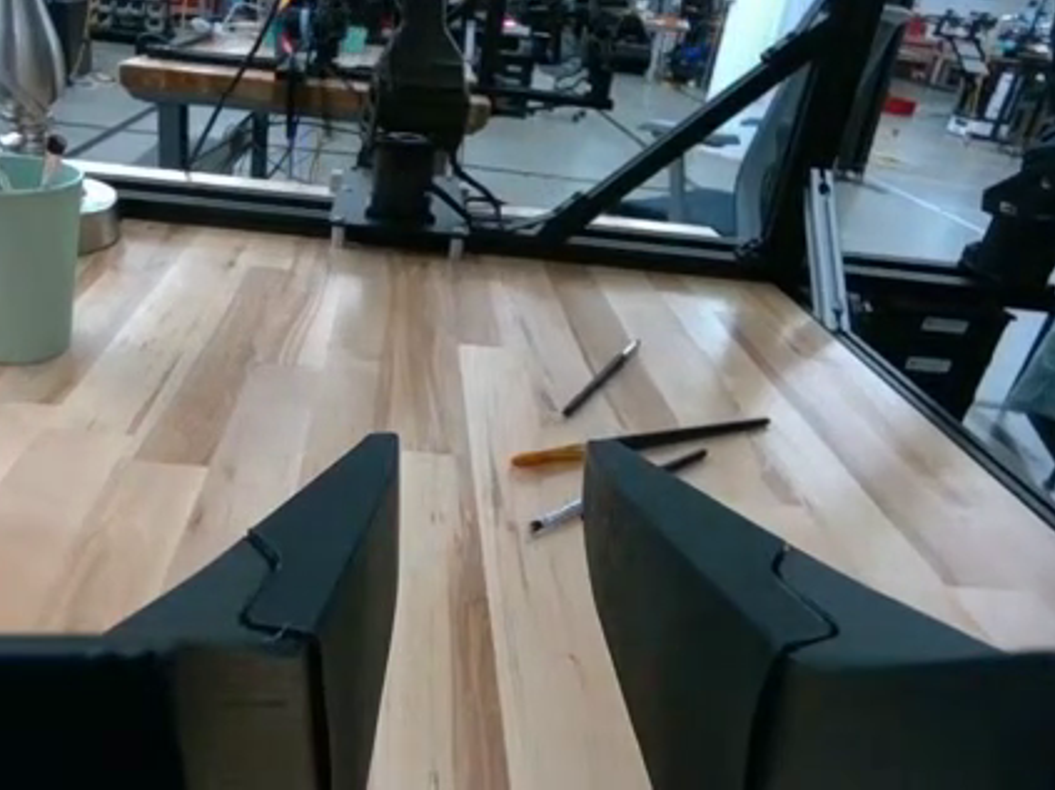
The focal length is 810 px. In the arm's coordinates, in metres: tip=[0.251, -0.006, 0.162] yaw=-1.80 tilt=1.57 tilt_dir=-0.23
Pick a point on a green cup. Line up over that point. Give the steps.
Green cup: at (8, 228)
Where the gripper would land: below the image
Offset right in the image ≈ -0.232 m
Offset up in the image ≈ 0.333 m
Image right, in the arm's axes = (cos(yaw), sin(yaw)) = (cos(-1.80), sin(-1.80)) = (-0.227, -0.974)
Image up, in the arm's axes = (-sin(yaw), cos(yaw)) = (0.974, -0.227)
Move = offset right · image right + offset up · image up = -0.232 · (-0.227, -0.974) + 0.333 · (0.974, -0.227) = (0.377, 0.150) m
Target = tip + move = (0.251, -0.006) + (0.377, 0.150) = (0.628, 0.144) m
Distance to move = √(0.377² + 0.150²) = 0.406 m
Lined up before the move (within 0.02 m)? 0.406 ≥ 0.02, so no
